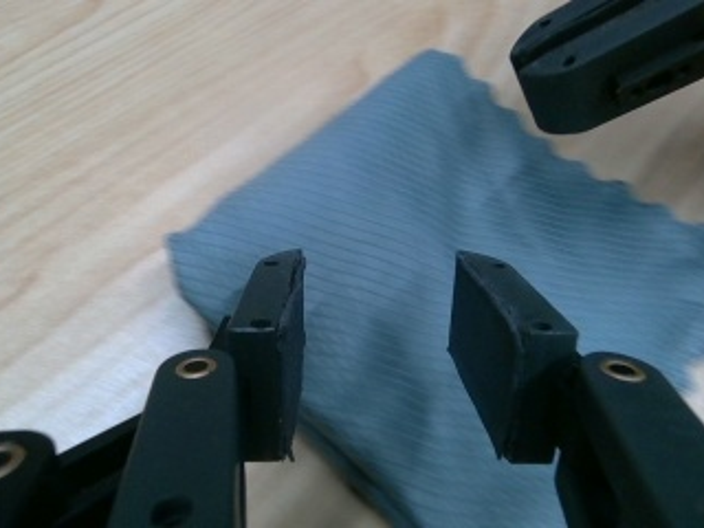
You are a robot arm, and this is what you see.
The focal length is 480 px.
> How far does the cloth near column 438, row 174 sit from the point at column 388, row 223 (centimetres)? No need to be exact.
I get 3 cm.
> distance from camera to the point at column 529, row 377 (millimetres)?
The camera is 72 mm from the point at column 529, row 377.
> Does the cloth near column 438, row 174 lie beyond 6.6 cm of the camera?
Yes.
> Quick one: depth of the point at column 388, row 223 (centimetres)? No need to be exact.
The camera is 13 cm from the point at column 388, row 223.
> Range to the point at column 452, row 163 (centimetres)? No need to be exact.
Estimated at 15 cm.
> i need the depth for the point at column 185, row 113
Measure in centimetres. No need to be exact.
Looks like 16 cm.
